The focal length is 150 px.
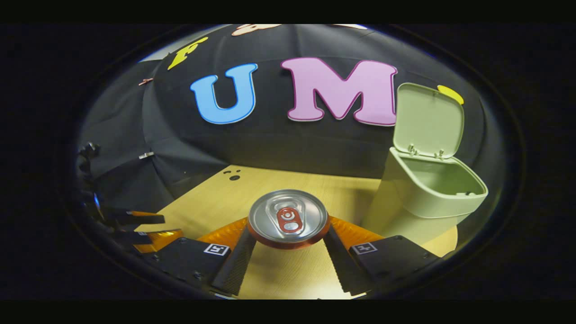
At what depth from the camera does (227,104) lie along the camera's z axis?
46.4 cm

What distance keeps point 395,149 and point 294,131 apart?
0.363 metres

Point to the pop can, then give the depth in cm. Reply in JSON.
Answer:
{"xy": [288, 218], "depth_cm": 9.0}

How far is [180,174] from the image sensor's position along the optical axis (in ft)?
2.244

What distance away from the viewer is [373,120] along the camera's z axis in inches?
15.04

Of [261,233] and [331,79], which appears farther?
[331,79]

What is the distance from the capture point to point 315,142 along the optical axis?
0.530 meters

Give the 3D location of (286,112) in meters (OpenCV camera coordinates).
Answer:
(-0.006, -0.212, 0.462)

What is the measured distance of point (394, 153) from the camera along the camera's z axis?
21.0cm

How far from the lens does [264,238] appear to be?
8.2 centimetres

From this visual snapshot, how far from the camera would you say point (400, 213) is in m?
0.146

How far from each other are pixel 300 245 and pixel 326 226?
0.086 feet

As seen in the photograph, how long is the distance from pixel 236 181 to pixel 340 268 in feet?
2.260

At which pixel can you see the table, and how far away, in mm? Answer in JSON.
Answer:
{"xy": [216, 202], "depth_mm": 538}

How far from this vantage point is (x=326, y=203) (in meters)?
0.498

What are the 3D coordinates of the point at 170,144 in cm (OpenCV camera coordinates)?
(-61.7, -12.6, 53.9)

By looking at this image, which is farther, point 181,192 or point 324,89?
point 181,192

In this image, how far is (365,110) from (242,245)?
0.479m

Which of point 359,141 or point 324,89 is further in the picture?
point 359,141
